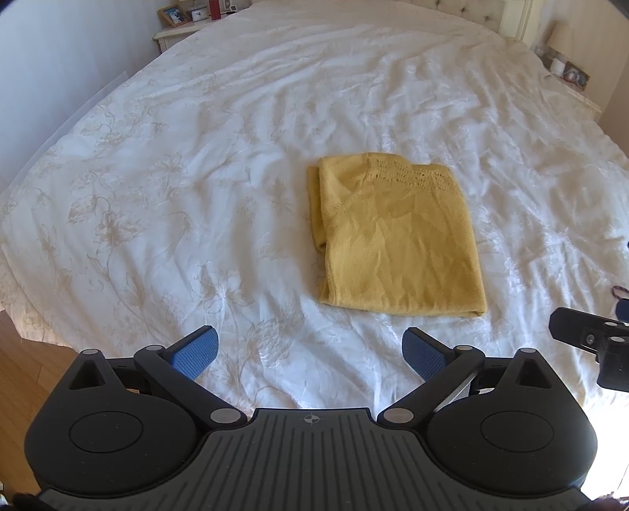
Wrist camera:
Question: How far does the camera sit from the spot at pixel x=423, y=102?
Answer: 0.534 meters.

Question: I'm trying to figure out if the spot at pixel x=166, y=269 or the spot at pixel x=428, y=372 is closer to the camera. Which?
Answer: The spot at pixel x=428, y=372.

Question: Quick check: how far is the spot at pixel x=145, y=200 from the spot at pixel x=261, y=173?
Answer: 0.179 meters.

Question: Less than 0.2 meters from the camera: is that where the spot at pixel x=261, y=173 is? Reply YES or NO.
Answer: NO.

Question: Give me the depth of the spot at pixel x=171, y=340.
Answer: 0.289 meters.

Question: please estimate depth for the spot at pixel x=145, y=200
Answer: 0.368 meters.

Question: is the camera less than 0.2 meters away from the spot at pixel x=312, y=280
Reply YES or NO.
Answer: NO.

Question: Checking: how far is the spot at pixel x=423, y=102 from the spot at pixel x=312, y=280?
Answer: 0.488 meters.

